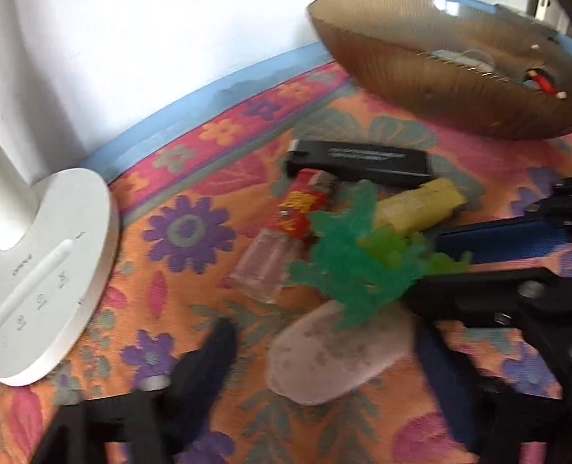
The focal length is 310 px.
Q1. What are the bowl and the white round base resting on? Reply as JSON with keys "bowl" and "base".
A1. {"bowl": "floral tablecloth", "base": "floral tablecloth"}

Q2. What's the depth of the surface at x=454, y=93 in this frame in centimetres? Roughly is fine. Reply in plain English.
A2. About 13cm from the camera.

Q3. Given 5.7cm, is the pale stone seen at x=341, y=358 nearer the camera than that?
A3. No

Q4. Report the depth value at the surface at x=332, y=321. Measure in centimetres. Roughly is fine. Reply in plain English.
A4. Roughly 11cm from the viewpoint.

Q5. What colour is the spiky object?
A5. The spiky object is green.

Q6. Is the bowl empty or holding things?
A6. Holding a few things

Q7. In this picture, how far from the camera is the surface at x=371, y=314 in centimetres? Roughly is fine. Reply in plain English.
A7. Roughly 11cm.

